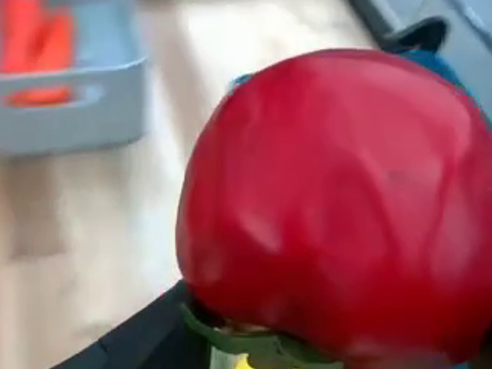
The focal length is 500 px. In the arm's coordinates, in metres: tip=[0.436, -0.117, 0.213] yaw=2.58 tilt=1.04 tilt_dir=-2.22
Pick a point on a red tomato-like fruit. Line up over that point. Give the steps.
Red tomato-like fruit: pixel (349, 240)
Going straight down, the gripper lands at: (339, 301)
Gap right in the picture ≈ -0.007 m
Gap up in the picture ≈ -0.009 m (as if seen from straight overhead; perspective puts the point's pixel above the landing spot)
Picture right, in the arm's axes = (cos(yaw), sin(yaw)) = (cos(2.58), sin(2.58)) = (-0.846, 0.533)
Picture up, in the arm's axes = (-sin(yaw), cos(yaw)) = (-0.533, -0.846)
Move = gap right × picture right + gap up × picture up = -0.007 × (-0.846, 0.533) + (-0.009) × (-0.533, -0.846) = (0.011, 0.004) m
Goal = tip + move = (0.436, -0.117) + (0.011, 0.004) = (0.447, -0.113) m
Distance to move = √(0.011² + 0.004²) = 0.012 m
Lined up to begin with (within 0.02 m)? 0.012 < 0.02, so yes
